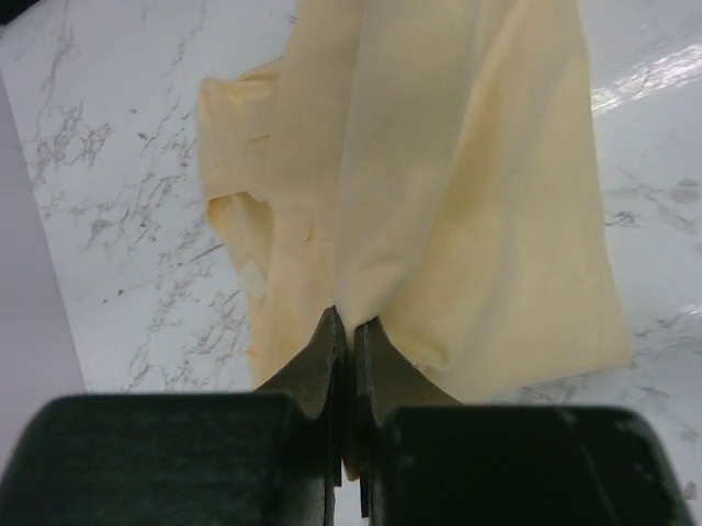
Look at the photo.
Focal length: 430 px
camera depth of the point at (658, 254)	9 in
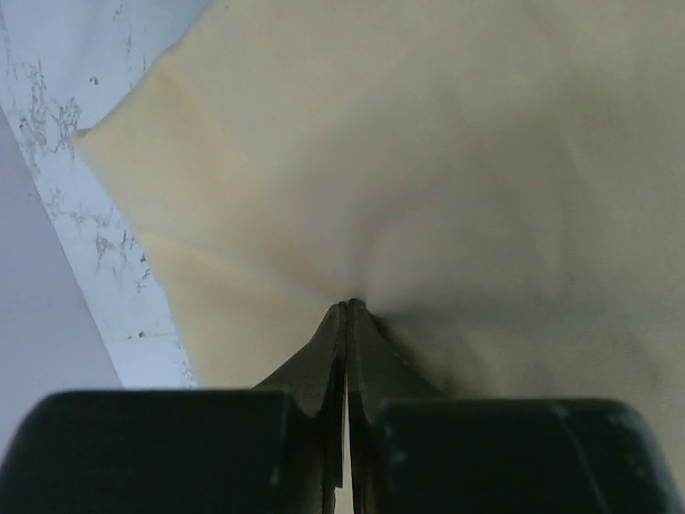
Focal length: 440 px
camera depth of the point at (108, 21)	9 in
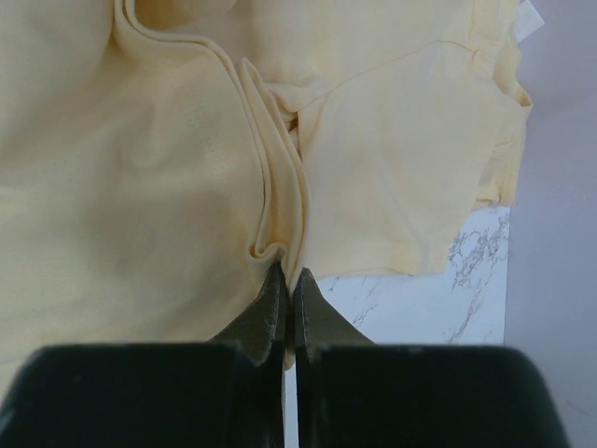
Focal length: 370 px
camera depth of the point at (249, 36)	7 in
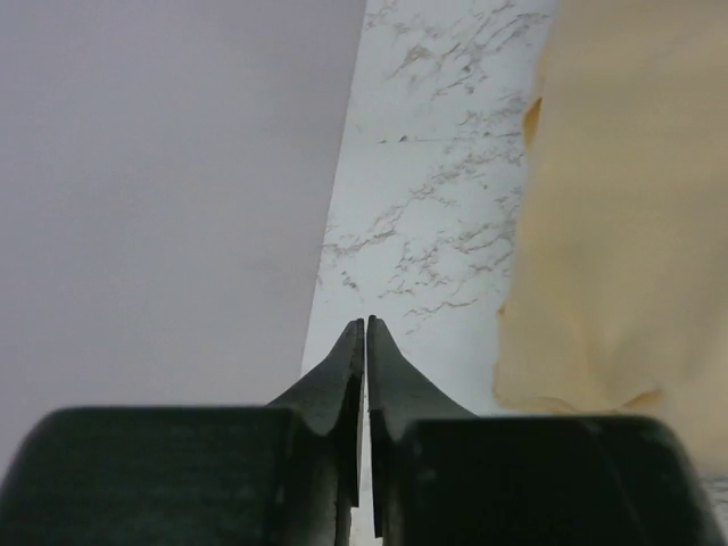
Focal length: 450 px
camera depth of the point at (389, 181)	15 in
